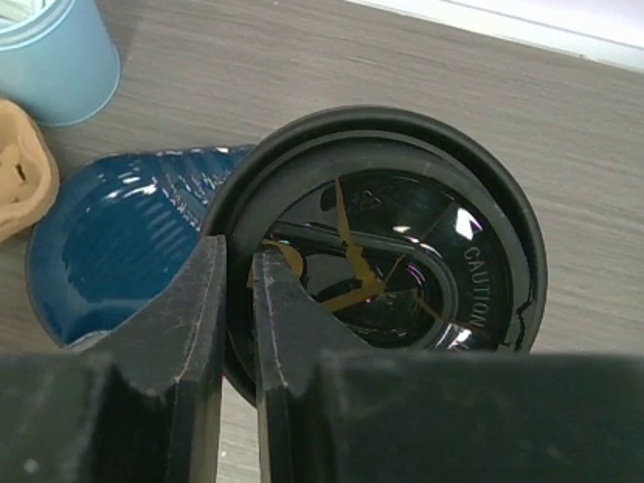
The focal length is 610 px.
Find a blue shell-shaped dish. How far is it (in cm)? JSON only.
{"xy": [117, 236], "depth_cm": 49.2}
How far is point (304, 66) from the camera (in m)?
0.554
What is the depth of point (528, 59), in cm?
55.6
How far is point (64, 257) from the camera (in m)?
0.483
